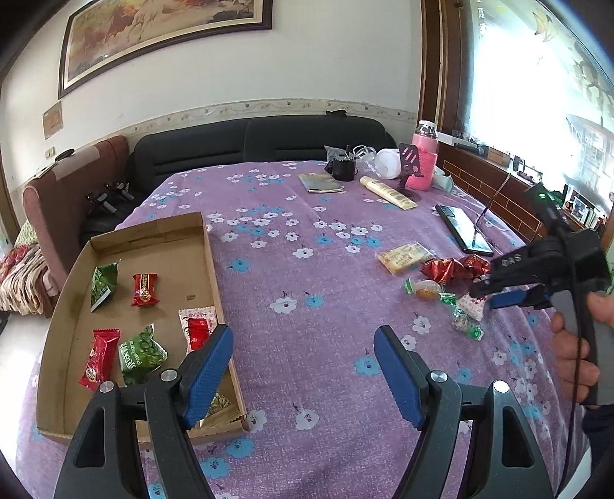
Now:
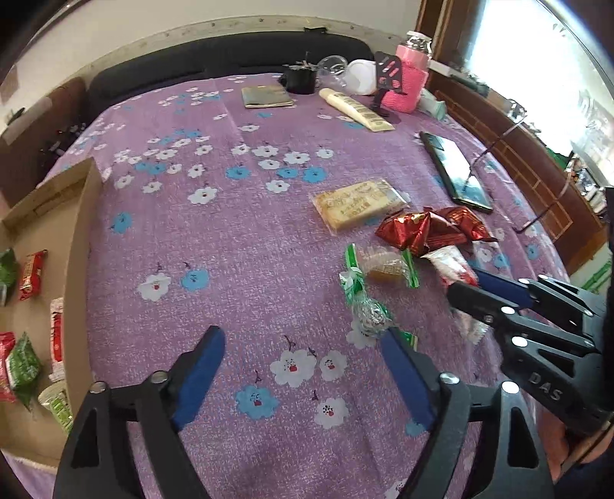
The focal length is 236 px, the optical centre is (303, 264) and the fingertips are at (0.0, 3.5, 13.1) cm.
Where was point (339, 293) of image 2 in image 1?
[403, 306]
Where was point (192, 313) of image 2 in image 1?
[316, 319]
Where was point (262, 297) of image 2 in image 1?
[360, 310]
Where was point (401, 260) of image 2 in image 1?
[437, 283]
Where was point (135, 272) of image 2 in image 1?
[265, 296]
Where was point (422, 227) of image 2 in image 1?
[449, 267]
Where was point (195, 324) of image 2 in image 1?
[320, 325]
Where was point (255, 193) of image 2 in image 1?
[340, 253]
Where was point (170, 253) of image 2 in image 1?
[291, 286]
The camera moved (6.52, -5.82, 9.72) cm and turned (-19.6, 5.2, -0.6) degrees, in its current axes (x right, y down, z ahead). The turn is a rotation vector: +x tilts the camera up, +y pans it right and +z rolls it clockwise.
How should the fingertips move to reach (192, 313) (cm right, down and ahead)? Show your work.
Match in image 1: (316, 319)
Lens distortion: too large to triangulate
Depth ≈ 14.0 cm
Right of the camera ≈ -7.3 cm
Down from the camera ≈ 3.2 cm
From the fingertips = (right, down, depth) − fingertips = (-7.3, 3.2, 14.0) − (0.0, 3.5, 13.1) = (-7.3, -0.3, 0.9) cm
Between the fingers? no
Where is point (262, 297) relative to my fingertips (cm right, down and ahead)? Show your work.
Match in image 1: (360, 310)
Lens distortion: small
With the camera's turn undone = (360, 310) rotated by (19.6, -5.2, 0.6) degrees = (337, 229)
Parallax in x = 337 − 262 = 75 px
Pixels from centre = 337 − 303 = 34 px
Depth = (focal length × move right − pixels from centre × move ahead) / parallax = (236 × 6.52 − 34 × 9.72) / 75 = (1538.72 − 330.48) / 75 = 1208.24 / 75 = 16.1 cm
Right of the camera = (x − centre x) × depth / focal length = (262 − 303) × 16.1 / 236 = -2.8 cm
Down from the camera = (y − centre y) × depth / focal length = (297 − 264) × 16.1 / 236 = 2.3 cm
From the fingertips = (right, down, depth) − fingertips = (-2.8, 2.3, 16.1) − (0.0, 3.5, 13.1) = (-2.8, -1.2, 3.0) cm
Between the fingers? no
